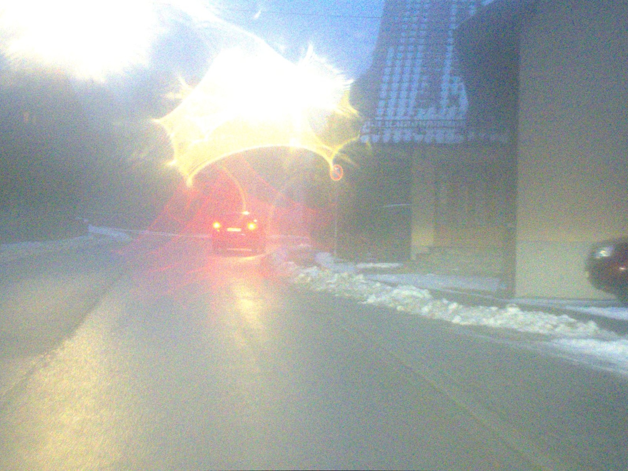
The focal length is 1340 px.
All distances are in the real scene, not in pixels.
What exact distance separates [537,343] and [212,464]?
8539mm

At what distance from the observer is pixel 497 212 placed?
31982 mm

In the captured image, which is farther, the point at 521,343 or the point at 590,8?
the point at 590,8

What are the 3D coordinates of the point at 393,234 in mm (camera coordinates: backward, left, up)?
(-36475, -2141, 37)

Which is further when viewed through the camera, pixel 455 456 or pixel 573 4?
pixel 573 4

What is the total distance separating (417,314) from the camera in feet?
69.2

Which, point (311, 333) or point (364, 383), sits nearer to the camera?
point (364, 383)

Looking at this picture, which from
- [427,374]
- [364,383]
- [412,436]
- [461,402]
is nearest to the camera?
[412,436]

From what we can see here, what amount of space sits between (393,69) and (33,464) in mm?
25383

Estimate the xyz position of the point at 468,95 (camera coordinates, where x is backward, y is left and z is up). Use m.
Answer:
(-31.31, -3.59, 3.24)

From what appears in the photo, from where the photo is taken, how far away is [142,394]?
37.5 ft

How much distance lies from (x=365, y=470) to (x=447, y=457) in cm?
74

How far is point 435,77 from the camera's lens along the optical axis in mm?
32240

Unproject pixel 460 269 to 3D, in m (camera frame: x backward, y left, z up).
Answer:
(-30.23, -3.28, -0.77)

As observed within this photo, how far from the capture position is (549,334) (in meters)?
17.5

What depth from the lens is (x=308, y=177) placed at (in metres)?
35.7

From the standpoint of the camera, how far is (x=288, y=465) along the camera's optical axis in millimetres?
8181

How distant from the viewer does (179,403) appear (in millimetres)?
10915

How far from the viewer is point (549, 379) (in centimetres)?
1283

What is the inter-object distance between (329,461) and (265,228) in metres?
40.7

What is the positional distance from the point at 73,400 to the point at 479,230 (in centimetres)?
2177

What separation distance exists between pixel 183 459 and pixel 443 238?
23.8 meters

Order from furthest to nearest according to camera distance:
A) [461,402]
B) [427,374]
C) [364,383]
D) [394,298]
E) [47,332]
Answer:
1. [394,298]
2. [47,332]
3. [427,374]
4. [364,383]
5. [461,402]
